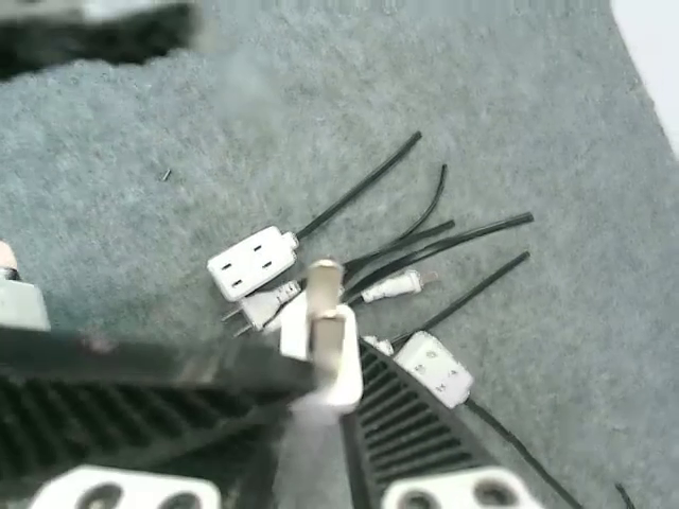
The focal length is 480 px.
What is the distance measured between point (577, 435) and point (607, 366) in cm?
5.8

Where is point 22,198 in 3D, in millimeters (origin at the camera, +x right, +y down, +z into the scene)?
(-195, -34, 287)

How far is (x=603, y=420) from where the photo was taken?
14.21 inches

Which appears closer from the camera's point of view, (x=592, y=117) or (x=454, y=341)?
(x=454, y=341)

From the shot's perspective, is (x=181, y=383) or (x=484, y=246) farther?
(x=484, y=246)

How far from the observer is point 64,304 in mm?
284

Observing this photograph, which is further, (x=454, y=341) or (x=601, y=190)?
(x=601, y=190)

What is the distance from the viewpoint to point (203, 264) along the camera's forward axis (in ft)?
1.007

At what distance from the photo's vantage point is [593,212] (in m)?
0.388

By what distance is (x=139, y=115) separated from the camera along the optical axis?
1.021 feet

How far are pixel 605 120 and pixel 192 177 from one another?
33.7cm

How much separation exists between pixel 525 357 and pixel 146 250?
0.896ft

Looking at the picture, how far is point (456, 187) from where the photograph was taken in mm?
361

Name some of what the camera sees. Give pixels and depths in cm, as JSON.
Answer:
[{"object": "white two-prong plug", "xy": [325, 318], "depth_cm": 11.6}, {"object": "white outlet socket", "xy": [253, 262], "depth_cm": 29.5}, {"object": "loose plug", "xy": [257, 308], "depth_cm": 30.2}]

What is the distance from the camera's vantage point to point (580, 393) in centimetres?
36.0

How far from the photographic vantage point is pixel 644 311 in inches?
15.16

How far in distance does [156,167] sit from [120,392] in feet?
0.854

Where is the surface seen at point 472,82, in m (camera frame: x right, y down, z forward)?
(0.097, -0.136, 0.378)
